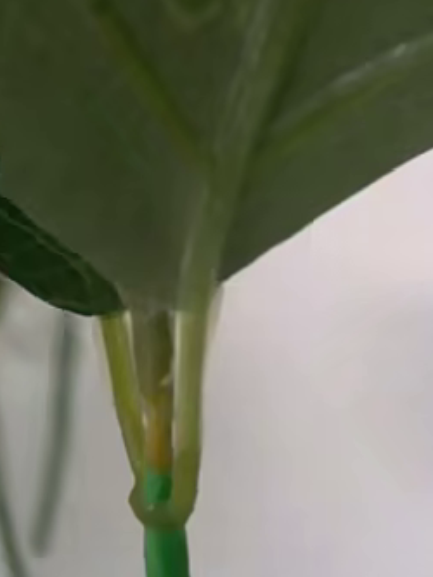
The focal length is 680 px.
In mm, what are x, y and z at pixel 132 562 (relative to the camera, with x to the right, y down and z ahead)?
(-43, 139, 343)

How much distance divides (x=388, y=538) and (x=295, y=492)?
0.04 meters

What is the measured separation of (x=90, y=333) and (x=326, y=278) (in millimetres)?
121

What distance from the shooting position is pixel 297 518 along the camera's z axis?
1.044ft

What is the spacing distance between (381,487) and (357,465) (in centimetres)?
1.4

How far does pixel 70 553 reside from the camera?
0.35 metres

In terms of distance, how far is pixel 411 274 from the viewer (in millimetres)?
299

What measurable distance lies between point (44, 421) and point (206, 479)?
0.301 ft

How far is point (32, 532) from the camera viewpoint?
0.36 metres

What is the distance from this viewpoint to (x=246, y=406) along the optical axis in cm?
32.2

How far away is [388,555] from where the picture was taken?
30.7 cm

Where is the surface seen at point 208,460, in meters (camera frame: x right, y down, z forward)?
(-0.004, 0.082, 0.328)

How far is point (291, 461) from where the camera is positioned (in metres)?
0.32

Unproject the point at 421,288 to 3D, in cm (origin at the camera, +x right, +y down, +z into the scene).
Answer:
(8.7, 0.0, 29.8)

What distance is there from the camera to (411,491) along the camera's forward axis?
0.996ft

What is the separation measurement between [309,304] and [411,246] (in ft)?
0.17

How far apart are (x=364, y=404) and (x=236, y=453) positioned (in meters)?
0.06

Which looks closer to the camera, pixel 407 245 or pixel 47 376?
pixel 407 245

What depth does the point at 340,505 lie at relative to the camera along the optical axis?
313 millimetres
